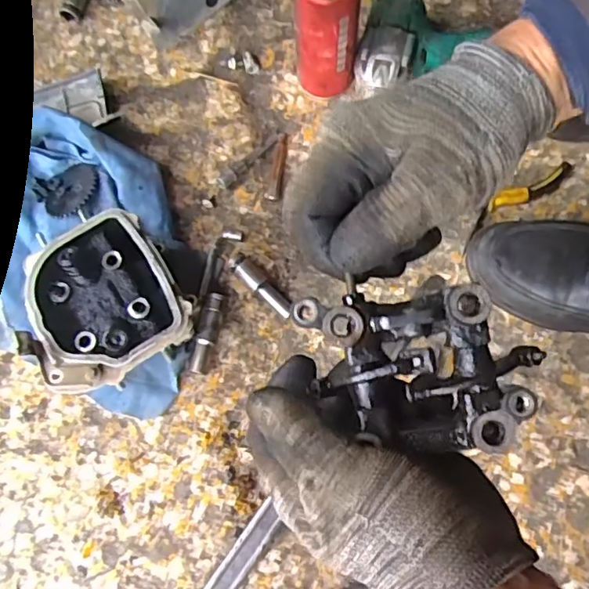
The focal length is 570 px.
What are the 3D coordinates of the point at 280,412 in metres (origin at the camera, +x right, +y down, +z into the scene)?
(-0.006, 0.049, 0.239)

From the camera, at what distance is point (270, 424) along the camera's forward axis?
0.788 feet

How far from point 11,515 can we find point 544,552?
1.545 ft

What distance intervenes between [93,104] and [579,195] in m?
0.511

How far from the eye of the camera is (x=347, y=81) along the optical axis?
0.594 m

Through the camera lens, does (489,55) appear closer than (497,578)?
No

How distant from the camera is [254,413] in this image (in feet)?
0.818

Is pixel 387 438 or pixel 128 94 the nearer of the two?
pixel 387 438

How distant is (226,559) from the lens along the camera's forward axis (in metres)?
0.490

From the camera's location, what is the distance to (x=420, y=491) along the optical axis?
21.2 centimetres

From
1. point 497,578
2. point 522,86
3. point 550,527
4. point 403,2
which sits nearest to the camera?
point 497,578

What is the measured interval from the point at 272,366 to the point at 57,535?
0.242m

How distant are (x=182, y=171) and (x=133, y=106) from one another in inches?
3.76

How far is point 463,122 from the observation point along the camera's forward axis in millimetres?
225

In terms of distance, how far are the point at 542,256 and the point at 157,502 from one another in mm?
408

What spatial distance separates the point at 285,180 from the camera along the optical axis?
23.27 inches

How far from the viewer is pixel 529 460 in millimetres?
512

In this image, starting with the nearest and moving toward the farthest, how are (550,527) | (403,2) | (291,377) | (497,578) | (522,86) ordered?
1. (497,578)
2. (522,86)
3. (291,377)
4. (550,527)
5. (403,2)

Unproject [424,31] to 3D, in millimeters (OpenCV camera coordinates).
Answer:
(130, -262, 570)

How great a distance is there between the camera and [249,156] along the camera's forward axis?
0.591 m

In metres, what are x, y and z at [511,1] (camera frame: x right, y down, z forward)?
(0.245, -0.330, 0.646)

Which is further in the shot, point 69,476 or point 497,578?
point 69,476

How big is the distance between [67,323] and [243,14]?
1.303 ft
